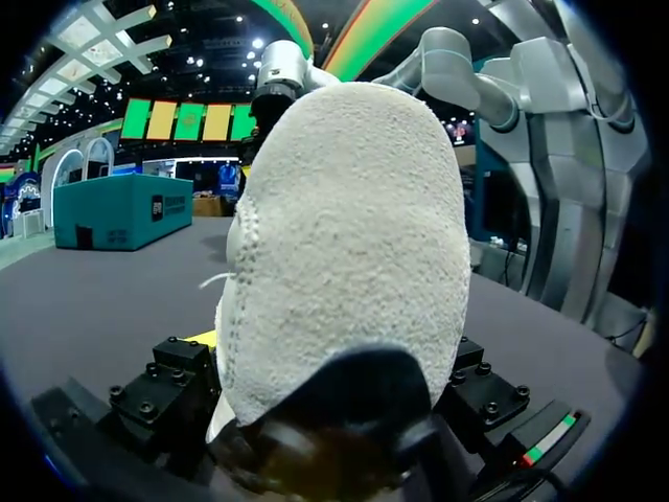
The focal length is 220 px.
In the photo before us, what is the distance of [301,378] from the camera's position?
0.138 ft

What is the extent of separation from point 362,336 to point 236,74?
6.145 m

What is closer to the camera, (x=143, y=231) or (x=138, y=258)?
(x=138, y=258)

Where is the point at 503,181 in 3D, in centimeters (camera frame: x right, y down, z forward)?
(99.3, -39.0, 91.3)

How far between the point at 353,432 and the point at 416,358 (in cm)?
2.3

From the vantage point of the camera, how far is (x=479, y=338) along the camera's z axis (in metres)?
0.148

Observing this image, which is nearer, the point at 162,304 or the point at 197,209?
the point at 162,304

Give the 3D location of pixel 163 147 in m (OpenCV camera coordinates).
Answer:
(-3.767, -2.355, 3.642)

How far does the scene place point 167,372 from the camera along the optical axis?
0.051 m

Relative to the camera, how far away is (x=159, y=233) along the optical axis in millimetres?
386

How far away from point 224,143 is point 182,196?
4.745m

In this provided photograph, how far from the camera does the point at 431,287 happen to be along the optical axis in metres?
0.046

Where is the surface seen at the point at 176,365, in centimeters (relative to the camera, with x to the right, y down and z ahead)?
(-5.2, 4.0, 5.5)

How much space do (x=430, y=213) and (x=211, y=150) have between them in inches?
210.28

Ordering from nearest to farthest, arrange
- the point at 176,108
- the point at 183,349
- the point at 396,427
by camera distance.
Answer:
the point at 396,427 → the point at 183,349 → the point at 176,108

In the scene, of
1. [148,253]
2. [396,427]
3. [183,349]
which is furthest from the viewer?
[148,253]

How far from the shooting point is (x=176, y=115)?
354.0 centimetres

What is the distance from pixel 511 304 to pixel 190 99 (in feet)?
19.822

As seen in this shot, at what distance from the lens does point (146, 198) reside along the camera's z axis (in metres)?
0.315

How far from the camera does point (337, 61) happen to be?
12.274 feet

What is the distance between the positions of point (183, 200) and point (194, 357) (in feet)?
2.008

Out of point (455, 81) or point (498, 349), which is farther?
point (455, 81)

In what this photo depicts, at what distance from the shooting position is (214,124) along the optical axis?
3993 millimetres
